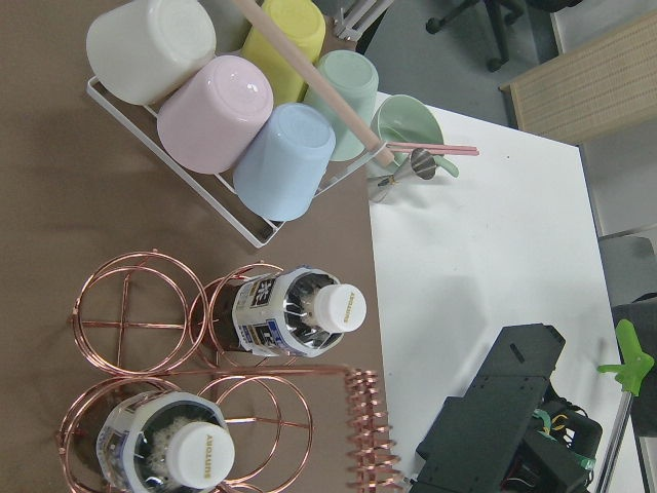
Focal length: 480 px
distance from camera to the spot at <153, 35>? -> ~13.4 inches
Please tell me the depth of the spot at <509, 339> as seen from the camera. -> ~29.3 inches
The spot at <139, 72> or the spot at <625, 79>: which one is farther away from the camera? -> the spot at <625, 79>
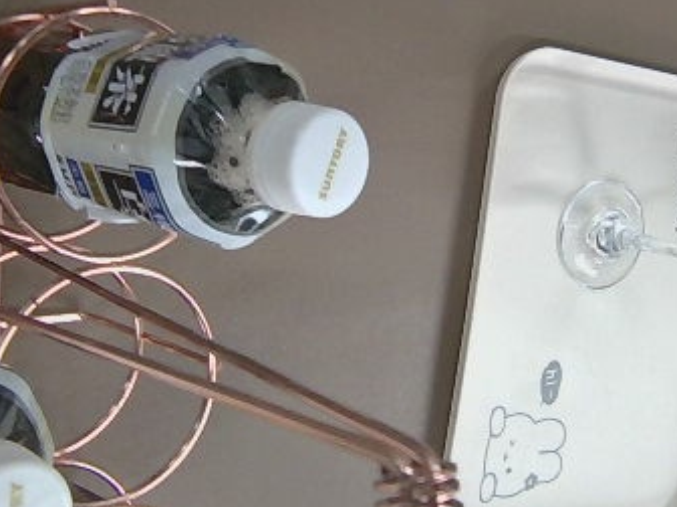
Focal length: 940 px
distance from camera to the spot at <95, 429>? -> ~18.0 inches
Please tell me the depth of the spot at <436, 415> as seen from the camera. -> ~21.8 inches
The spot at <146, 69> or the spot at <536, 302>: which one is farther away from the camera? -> the spot at <536, 302>
